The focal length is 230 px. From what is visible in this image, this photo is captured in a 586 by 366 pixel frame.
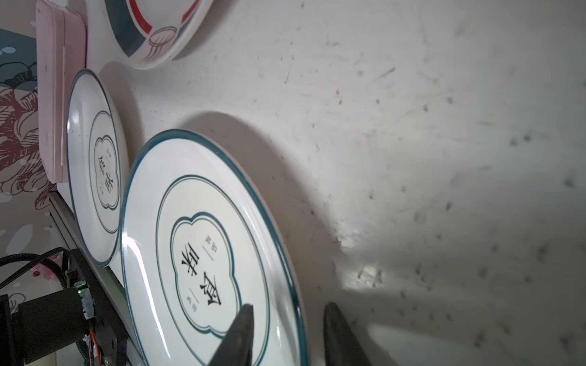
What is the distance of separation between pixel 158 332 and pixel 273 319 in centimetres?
13.0

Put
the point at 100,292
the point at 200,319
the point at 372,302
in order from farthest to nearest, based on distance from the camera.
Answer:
the point at 100,292
the point at 200,319
the point at 372,302

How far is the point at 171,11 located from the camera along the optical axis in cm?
14.5

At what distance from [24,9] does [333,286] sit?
25.34 inches

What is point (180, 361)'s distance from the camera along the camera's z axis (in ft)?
0.54

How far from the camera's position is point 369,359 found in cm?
8.8

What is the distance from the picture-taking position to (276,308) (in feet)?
0.35

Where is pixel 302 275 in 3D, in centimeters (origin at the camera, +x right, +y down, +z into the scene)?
(0.4, 3.9, 10.4)

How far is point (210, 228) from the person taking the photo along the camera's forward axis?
134 millimetres

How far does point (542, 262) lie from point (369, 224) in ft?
0.14

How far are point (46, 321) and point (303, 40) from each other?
0.38 m

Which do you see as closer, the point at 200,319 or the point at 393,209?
the point at 393,209

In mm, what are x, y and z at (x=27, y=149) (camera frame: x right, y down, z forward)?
(-510, -60, 430)

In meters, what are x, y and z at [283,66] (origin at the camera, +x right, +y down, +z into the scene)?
(-0.004, -0.046, 0.098)

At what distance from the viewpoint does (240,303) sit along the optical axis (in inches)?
4.85

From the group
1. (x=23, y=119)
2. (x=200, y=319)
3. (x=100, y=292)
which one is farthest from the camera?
(x=23, y=119)

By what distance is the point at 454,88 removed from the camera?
0.215 ft

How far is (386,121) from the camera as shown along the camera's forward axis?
0.08 meters

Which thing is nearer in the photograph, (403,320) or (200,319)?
(403,320)

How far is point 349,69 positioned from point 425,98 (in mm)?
27

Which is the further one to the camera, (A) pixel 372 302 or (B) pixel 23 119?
(B) pixel 23 119

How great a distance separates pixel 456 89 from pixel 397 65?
0.72 inches

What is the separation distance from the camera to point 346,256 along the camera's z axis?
9.0 cm
